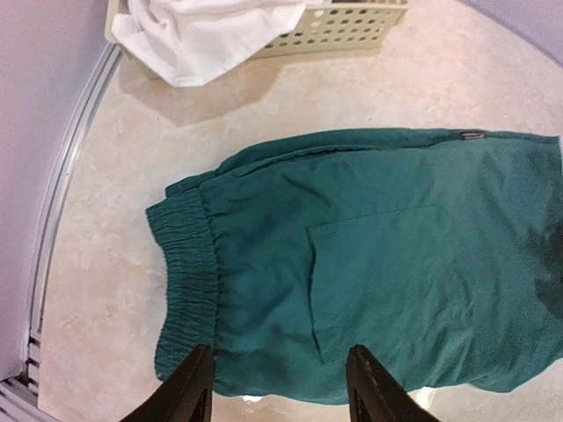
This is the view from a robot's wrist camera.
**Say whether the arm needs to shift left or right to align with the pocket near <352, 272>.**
I'd say right.

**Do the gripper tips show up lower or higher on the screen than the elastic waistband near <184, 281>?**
The gripper tips are lower in the image.

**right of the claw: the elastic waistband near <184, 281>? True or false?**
False.

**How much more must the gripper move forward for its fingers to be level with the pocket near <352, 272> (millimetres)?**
Approx. 143mm.

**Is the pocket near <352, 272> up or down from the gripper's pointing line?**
It's down in the gripper's frame.

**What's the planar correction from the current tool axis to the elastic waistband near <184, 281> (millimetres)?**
You'd move 81mm to the left and 72mm down.

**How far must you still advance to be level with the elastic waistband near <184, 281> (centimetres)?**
That'd be 13cm.

